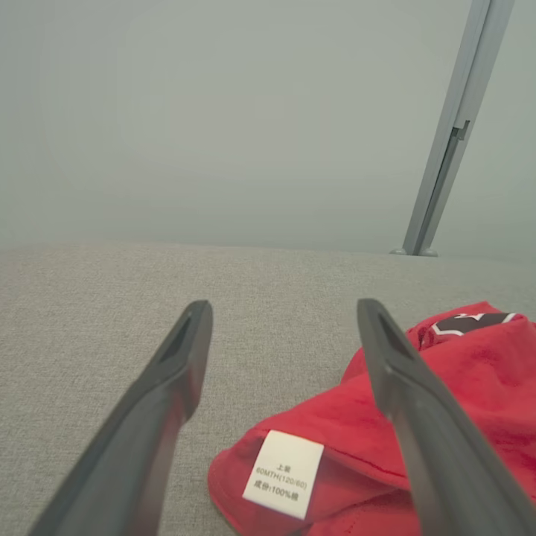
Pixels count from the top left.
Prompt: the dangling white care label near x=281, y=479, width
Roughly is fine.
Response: 3 centimetres

